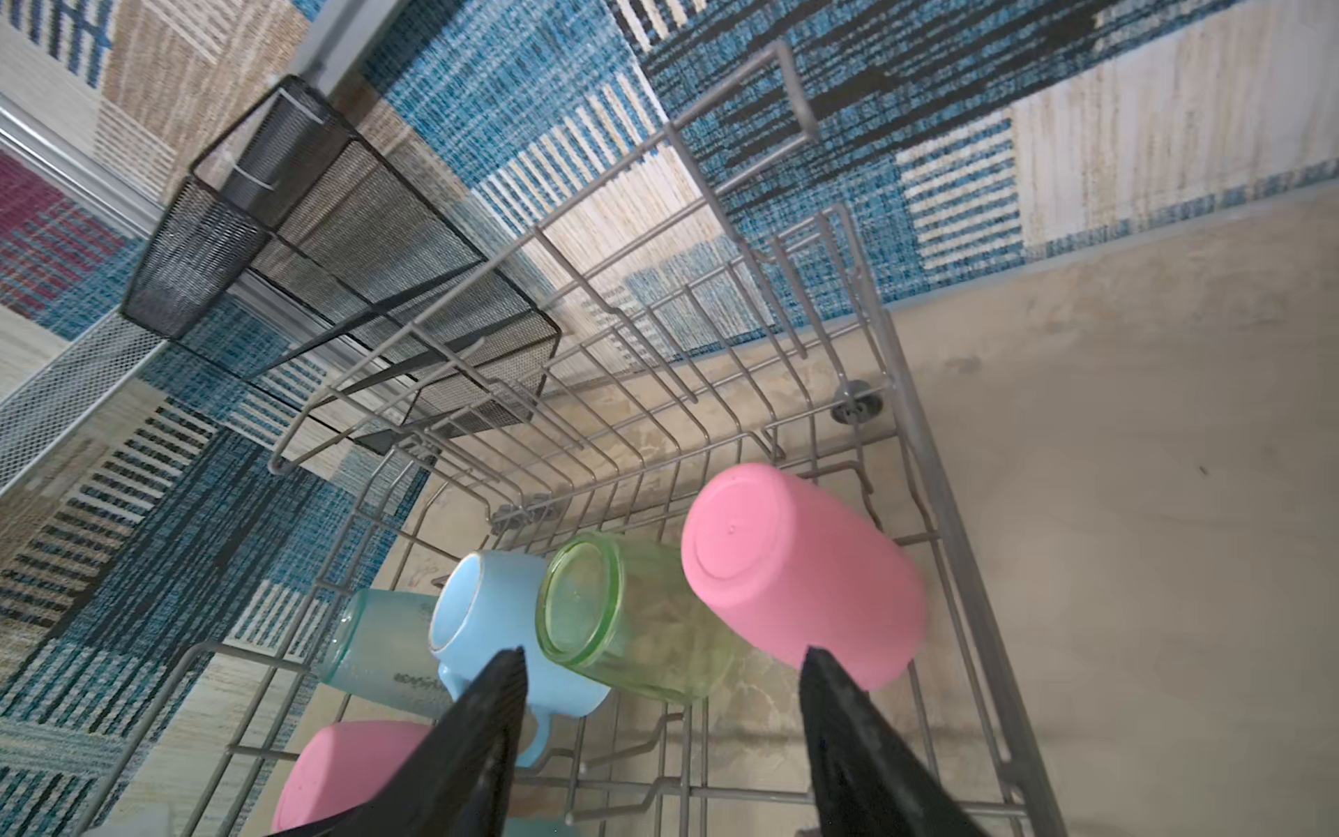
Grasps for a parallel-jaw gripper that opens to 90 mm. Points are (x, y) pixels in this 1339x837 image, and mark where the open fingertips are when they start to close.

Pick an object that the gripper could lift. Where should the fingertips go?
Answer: [[782, 674], [794, 472]]

